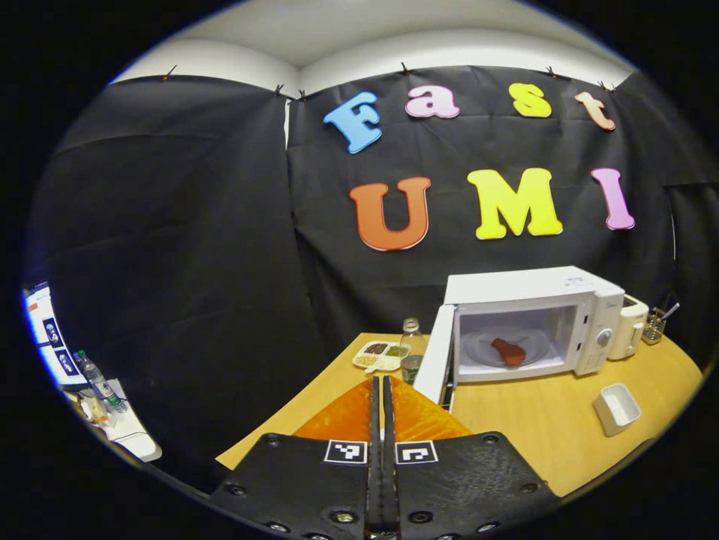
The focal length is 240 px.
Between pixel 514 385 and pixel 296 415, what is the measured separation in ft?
1.569

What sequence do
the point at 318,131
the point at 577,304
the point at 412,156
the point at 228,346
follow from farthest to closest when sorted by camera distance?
the point at 318,131 → the point at 412,156 → the point at 228,346 → the point at 577,304

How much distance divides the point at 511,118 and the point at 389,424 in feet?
3.586

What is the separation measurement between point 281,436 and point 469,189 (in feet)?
2.870

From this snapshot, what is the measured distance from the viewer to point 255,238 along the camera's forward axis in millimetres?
768

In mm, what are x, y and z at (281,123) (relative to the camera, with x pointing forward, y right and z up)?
(819, -361, 715)

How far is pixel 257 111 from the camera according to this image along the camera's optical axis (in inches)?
28.41

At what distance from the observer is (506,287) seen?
0.421 meters

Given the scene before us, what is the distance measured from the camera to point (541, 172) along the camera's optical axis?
620 mm

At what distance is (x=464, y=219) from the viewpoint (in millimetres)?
748

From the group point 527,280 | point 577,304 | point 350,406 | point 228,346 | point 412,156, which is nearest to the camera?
point 350,406

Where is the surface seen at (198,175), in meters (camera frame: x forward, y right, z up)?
(0.593, -0.540, 0.344)

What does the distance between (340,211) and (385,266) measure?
287 millimetres

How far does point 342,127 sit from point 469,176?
1.885 feet

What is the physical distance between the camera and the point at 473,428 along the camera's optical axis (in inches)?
11.87

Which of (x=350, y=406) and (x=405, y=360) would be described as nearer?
(x=350, y=406)

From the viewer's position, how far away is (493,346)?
496mm

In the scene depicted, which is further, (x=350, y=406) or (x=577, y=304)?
(x=577, y=304)

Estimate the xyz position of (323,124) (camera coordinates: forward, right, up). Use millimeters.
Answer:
(876, -182, 733)

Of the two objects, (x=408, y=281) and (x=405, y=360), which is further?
(x=408, y=281)

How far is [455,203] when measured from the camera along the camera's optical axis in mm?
752

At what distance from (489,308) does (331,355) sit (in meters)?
0.750

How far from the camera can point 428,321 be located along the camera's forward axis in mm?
799
